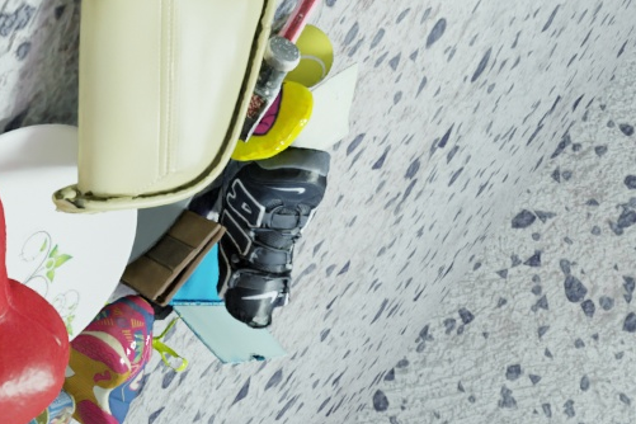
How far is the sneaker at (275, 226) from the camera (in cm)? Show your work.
Edge pixels: (296, 148), (234, 318)
Actual size across the view ~ 17.8 cm
Size in the image = sqrt((296 - 234)**2 + (318 - 148)**2) = 181 px
Focal length ~ 1160 px
Distance = focal length * actual size / size in the image = 1160 * 17.8 / 181 = 114.1 cm
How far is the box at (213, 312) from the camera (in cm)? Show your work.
Edge pixels: (207, 252), (274, 358)
Actual size across the view ~ 14.1 cm
Size in the image = sqrt((274 - 207)**2 + (358 - 252)**2) = 125 px
Distance = focal length * actual size / size in the image = 1160 * 14.1 / 125 = 130.8 cm
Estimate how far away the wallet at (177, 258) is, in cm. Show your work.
Edge pixels: (202, 215), (140, 295)
Actual size across the view ~ 10.0 cm
Size in the image = sqrt((202 - 140)**2 + (295 - 215)**2) = 101 px
Distance = focal length * actual size / size in the image = 1160 * 10.0 / 101 = 114.9 cm
